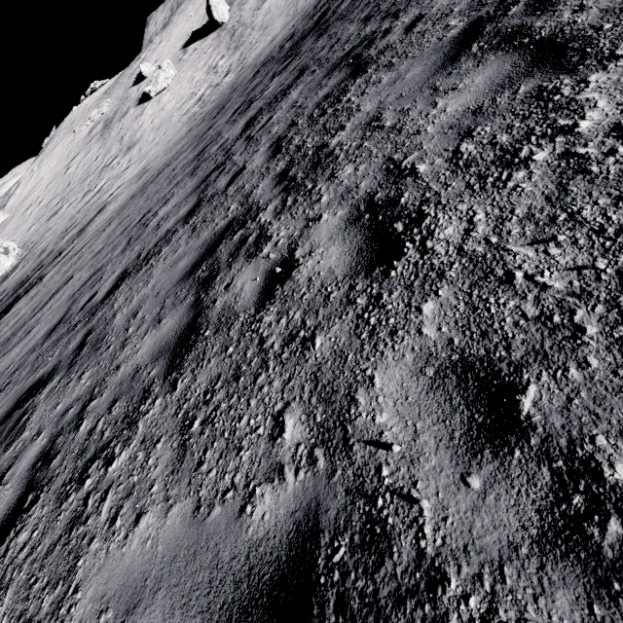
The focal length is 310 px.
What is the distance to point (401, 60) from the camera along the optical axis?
4.66m

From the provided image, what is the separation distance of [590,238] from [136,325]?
454 centimetres

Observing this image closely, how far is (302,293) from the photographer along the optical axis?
2.53 metres

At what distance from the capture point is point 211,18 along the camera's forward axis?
3022 centimetres

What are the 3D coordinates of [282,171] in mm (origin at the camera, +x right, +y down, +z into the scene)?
(-429, -2088, 4656)

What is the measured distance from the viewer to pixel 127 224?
10.3 metres

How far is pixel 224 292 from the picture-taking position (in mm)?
3312

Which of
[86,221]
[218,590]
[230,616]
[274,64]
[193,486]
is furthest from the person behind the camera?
[86,221]

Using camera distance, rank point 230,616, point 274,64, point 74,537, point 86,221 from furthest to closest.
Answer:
point 86,221
point 274,64
point 74,537
point 230,616

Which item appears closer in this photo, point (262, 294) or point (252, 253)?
point (262, 294)

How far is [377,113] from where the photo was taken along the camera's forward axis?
3951 mm

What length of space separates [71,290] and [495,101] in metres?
10.2

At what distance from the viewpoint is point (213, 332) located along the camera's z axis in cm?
293

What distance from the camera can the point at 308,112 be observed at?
591cm

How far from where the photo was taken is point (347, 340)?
196 cm

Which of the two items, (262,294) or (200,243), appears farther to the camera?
(200,243)

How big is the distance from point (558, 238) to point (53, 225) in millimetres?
31508

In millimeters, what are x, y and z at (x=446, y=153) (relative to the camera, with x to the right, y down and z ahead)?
(1116, -1309, 2578)

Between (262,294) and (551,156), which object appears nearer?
(551,156)

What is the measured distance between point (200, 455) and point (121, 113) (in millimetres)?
42779

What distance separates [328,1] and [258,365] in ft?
72.7

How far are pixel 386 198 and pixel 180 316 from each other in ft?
8.29

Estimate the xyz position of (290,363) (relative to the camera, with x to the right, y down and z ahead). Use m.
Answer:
(-0.14, 0.35, 2.12)
